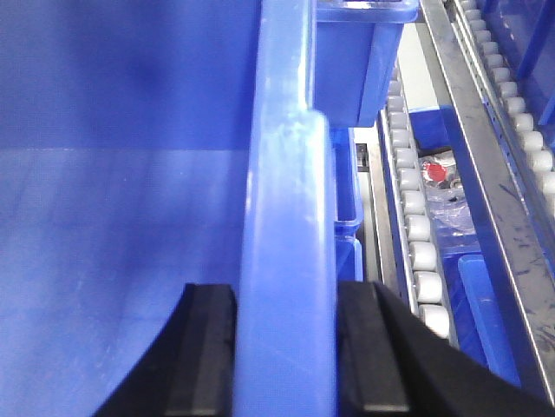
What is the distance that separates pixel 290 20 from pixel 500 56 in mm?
642

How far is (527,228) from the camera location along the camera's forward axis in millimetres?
427

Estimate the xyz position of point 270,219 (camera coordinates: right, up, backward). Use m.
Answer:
(-0.001, -0.006, -0.101)

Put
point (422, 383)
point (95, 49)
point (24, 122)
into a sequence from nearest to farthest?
point (422, 383)
point (95, 49)
point (24, 122)

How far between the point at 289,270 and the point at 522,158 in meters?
0.564

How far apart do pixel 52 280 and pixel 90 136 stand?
0.102m

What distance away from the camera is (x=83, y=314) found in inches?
10.41

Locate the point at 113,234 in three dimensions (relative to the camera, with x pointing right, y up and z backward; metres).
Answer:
(-0.111, -0.027, -0.291)

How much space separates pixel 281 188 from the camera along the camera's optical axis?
0.105 metres

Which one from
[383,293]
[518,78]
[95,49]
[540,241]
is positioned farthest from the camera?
[518,78]

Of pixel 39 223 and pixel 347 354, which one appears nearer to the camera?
pixel 347 354

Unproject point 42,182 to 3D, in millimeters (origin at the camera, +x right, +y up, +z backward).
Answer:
(-170, 8, -312)

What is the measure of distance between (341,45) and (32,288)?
367 millimetres

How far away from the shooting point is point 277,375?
0.085 m

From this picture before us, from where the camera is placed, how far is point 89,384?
9.68 inches

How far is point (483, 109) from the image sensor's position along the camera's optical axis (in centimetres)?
55.9

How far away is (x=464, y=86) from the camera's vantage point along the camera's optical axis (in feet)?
2.024

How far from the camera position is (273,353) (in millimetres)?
87

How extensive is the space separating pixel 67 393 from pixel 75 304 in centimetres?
5.0

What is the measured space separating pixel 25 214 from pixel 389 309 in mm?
285

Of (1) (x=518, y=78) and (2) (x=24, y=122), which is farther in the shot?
(1) (x=518, y=78)

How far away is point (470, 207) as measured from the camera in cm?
47.9

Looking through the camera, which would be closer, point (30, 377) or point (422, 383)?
point (422, 383)
